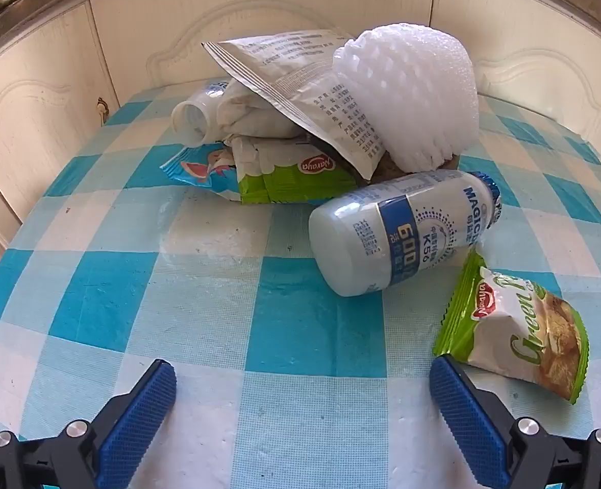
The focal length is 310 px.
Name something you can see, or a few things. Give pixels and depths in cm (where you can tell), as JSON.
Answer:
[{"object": "larger yogurt bottle", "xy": [404, 230], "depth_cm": 10.9}, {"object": "blue-and-white checked tablecloth", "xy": [298, 399], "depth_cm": 10.5}, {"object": "small white bottle", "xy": [195, 112], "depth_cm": 17.1}, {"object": "white foam fruit net", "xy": [415, 92]}, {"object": "green snack wrapper", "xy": [517, 338], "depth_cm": 9.8}, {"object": "printed silver pouch", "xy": [307, 88], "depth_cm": 13.2}]

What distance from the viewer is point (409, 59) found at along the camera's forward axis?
0.356 feet

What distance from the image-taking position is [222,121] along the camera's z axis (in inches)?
5.69

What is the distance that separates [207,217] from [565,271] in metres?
0.218

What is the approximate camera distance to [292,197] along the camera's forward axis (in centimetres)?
14.1

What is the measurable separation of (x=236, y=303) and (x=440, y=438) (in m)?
0.101

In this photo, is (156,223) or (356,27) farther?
(356,27)

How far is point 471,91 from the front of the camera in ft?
0.409

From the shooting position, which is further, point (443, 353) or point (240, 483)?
point (443, 353)

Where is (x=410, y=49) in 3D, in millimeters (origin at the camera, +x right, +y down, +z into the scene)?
(45, -83, 108)

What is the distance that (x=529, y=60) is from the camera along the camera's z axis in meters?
0.274

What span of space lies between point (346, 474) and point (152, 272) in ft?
0.415

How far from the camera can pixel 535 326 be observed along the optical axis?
97 millimetres

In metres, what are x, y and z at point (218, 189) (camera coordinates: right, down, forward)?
(-0.044, -0.030, 0.165)

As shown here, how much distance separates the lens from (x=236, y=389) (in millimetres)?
108

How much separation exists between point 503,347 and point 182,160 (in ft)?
0.636

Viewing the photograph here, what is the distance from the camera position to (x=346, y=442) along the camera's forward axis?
9.3 centimetres

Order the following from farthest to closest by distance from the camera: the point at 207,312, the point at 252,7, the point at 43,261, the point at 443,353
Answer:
the point at 252,7
the point at 43,261
the point at 207,312
the point at 443,353
